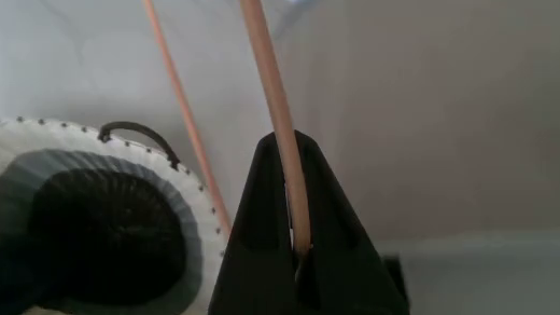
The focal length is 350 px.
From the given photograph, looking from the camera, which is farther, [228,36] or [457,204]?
[228,36]

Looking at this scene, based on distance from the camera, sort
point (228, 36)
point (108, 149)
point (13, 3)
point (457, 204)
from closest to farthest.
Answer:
point (108, 149)
point (457, 204)
point (13, 3)
point (228, 36)

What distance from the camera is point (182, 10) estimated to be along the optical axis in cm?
122.4

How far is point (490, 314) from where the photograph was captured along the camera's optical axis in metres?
0.812

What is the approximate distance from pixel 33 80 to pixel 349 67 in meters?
0.945

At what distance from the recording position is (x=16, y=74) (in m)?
0.949

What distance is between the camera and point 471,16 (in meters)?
0.754

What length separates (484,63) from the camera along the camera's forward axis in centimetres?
74.6

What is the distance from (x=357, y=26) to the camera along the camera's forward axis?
40.02 inches

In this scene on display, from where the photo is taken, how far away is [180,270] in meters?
0.883

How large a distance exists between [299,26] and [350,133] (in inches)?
17.18

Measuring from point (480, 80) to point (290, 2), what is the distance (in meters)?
0.931

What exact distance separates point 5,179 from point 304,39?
96.0 centimetres

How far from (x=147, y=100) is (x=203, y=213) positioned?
0.580 metres

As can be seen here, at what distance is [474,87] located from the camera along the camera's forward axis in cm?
77.0

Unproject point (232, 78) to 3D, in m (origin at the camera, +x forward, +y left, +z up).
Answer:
(1.253, 0.177, 0.289)

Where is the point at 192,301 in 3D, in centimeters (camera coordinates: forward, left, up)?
(71.8, 18.5, -30.2)

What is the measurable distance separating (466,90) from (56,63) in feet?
3.689

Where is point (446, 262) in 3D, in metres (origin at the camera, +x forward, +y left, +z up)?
(0.883, -0.408, -0.259)

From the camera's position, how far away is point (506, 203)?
2.447 ft

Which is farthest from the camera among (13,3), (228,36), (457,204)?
(228,36)

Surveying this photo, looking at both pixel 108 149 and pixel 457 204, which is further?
pixel 457 204

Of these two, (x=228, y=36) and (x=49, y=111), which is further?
(x=228, y=36)
